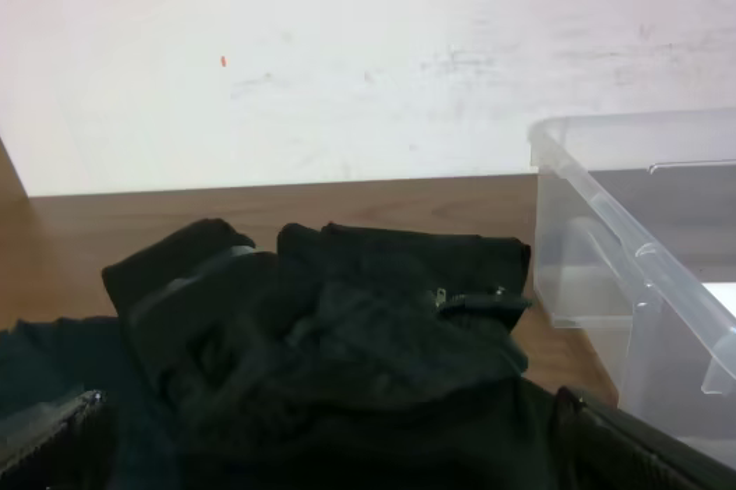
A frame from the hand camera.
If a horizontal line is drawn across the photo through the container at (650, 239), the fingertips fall below it.
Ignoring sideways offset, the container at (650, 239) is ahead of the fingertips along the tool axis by 10 centimetres.
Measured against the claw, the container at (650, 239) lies right.
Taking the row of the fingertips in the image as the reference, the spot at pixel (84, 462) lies below it.
